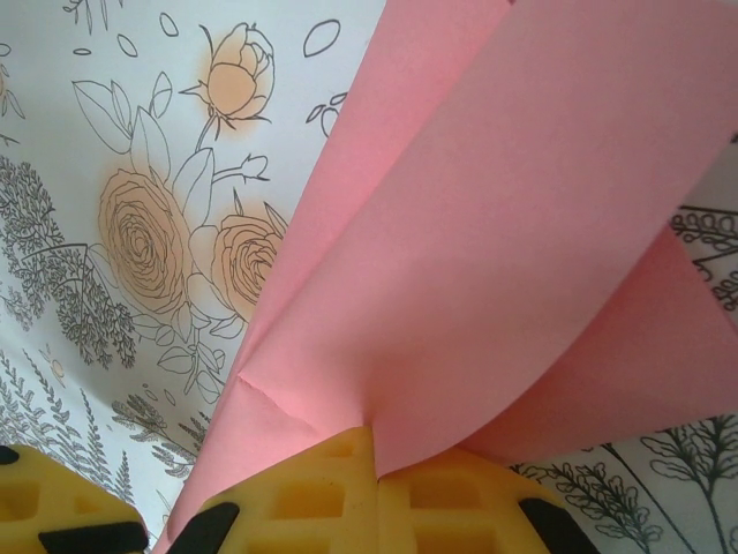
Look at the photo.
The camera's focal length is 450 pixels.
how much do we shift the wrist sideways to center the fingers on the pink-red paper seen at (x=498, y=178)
Right: 1.6cm
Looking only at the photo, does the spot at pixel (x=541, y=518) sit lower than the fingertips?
Yes
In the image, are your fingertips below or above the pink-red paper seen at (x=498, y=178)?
Below
